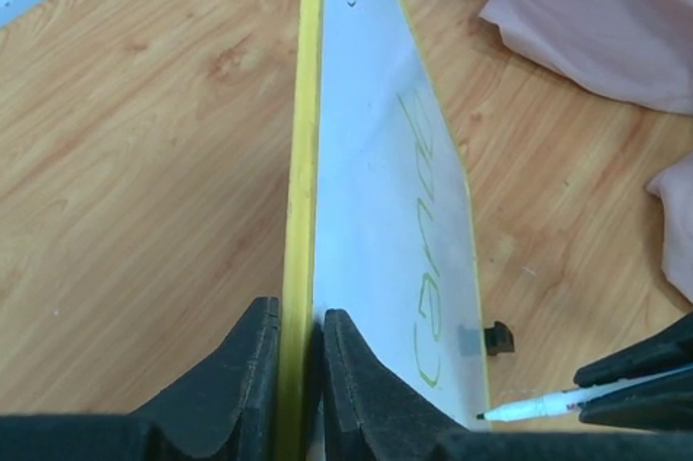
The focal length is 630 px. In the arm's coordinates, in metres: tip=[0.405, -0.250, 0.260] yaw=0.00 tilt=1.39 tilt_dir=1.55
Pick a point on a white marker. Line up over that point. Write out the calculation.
White marker: at (561, 402)
Spot straight below the gripper: (300, 318)
Offset right in the picture ≈ 0.127 m
Offset up in the picture ≈ 0.018 m (measured parallel to the ground, though from here the point appears below the landing spot)
Picture right, in the arm's axes = (cos(yaw), sin(yaw)) = (cos(0.00), sin(0.00)) = (1.000, 0.000)
Picture up, in the arm's axes = (-sin(yaw), cos(yaw)) = (0.000, 1.000)
Move = offset right * picture right + offset up * picture up = 0.127 * (1.000, 0.000) + 0.018 * (0.000, 1.000) = (0.127, 0.018) m
Target = tip + move = (0.405, -0.250) + (0.127, 0.018) = (0.532, -0.232) m
Distance to move = sqrt(0.127^2 + 0.018^2) = 0.128 m
Lined up to begin with (within 0.02 m)? 0.128 >= 0.02, so no
